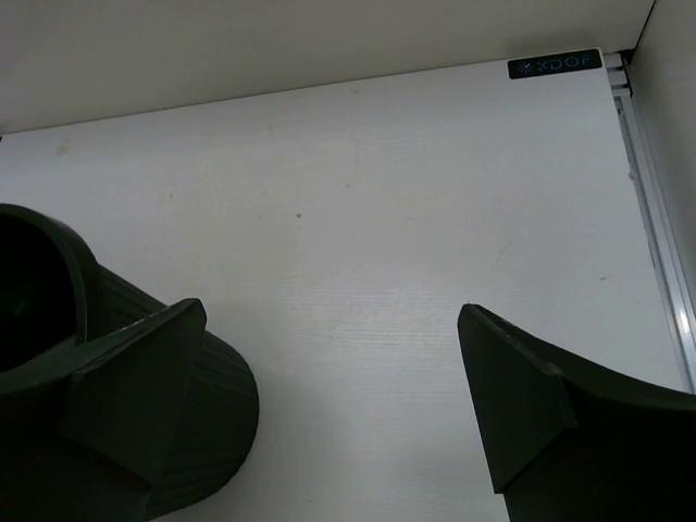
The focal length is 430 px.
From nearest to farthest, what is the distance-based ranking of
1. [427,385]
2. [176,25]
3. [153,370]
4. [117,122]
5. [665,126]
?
[153,370] → [427,385] → [665,126] → [176,25] → [117,122]

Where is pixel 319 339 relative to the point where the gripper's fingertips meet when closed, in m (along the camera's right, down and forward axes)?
(-0.027, 0.065, 0.332)

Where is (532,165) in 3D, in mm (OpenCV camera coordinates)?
(218, -120, 501)

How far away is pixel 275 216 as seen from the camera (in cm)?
56.2

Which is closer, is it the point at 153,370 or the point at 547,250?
the point at 153,370

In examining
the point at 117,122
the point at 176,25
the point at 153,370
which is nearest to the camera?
the point at 153,370

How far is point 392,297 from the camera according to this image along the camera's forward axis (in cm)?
48.0

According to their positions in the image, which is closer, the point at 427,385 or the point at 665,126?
the point at 427,385

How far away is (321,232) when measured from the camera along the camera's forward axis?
535mm

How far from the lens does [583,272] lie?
44.0cm

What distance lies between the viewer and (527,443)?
0.310ft

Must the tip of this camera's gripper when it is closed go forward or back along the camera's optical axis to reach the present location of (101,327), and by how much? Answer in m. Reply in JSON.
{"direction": "forward", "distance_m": 0.087}

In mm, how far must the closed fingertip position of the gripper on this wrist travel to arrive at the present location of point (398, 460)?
320

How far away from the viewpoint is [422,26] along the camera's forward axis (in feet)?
1.754

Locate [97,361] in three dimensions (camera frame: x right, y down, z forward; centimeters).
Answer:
(-5.3, 2.0, 8.9)

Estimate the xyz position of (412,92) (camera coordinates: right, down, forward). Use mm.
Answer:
(89, -242, 588)

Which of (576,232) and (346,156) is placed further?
(346,156)

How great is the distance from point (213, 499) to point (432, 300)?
31.2 cm

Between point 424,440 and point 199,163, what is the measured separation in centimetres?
49.1

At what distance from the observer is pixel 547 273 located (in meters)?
0.449

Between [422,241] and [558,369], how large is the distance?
415mm

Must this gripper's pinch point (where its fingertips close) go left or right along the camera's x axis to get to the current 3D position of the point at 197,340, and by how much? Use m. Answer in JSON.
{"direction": "left", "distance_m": 0.046}

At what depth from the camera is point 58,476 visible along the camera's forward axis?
7.6 cm

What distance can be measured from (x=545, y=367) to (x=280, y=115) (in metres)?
0.612

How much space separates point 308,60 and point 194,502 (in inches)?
21.73

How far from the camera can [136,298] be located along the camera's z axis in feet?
0.997

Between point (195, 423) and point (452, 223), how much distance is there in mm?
340
